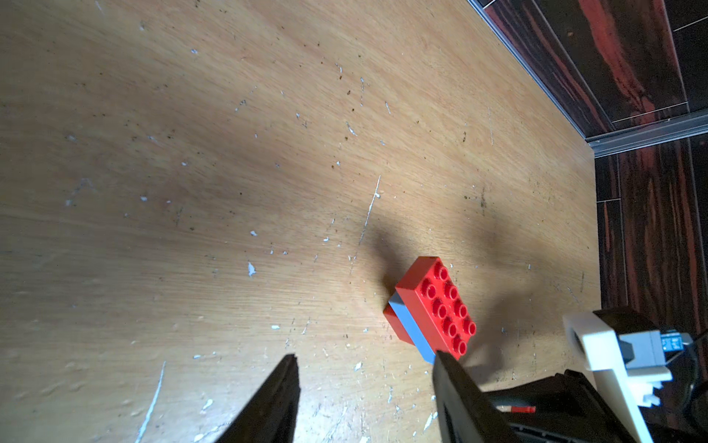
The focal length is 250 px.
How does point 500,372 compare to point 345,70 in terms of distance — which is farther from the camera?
point 500,372

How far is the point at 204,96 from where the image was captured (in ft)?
0.491

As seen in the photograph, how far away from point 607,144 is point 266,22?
0.810 meters

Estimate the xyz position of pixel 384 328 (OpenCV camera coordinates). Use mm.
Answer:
(19, 83, 212)

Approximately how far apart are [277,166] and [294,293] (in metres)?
0.083

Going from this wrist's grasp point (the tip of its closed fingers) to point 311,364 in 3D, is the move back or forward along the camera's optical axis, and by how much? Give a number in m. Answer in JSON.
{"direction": "forward", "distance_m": 0.079}

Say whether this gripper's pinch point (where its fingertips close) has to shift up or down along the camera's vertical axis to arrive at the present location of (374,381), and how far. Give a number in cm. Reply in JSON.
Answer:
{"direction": "down", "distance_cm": 6.9}

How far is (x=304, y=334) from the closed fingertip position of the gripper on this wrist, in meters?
0.090

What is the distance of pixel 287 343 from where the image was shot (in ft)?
0.543

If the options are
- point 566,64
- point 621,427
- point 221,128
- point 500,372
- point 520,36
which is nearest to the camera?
point 221,128

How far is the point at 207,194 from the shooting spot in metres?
0.146

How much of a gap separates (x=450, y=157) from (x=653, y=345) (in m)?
0.211

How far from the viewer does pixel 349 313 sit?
0.194 m

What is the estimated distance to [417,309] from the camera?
16.6 centimetres

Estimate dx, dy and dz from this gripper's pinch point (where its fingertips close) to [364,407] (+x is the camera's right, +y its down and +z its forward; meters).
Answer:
(0.002, 0.084, 0.101)

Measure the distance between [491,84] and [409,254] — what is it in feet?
0.928

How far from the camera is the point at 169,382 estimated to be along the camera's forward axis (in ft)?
0.427

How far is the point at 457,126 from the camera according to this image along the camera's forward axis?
0.970 ft

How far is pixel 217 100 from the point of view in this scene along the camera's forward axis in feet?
0.503

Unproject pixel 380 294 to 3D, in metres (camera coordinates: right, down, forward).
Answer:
(0.016, 0.056, 0.213)

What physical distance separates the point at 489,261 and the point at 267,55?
0.307 metres

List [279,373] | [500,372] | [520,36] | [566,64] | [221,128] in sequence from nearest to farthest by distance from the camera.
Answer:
[279,373] < [221,128] < [500,372] < [520,36] < [566,64]

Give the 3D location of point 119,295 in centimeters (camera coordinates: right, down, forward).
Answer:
(-12.0, 3.3, 12.2)

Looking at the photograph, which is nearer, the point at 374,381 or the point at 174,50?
the point at 174,50

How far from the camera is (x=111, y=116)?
0.411 ft

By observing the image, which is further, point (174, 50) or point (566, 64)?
point (566, 64)
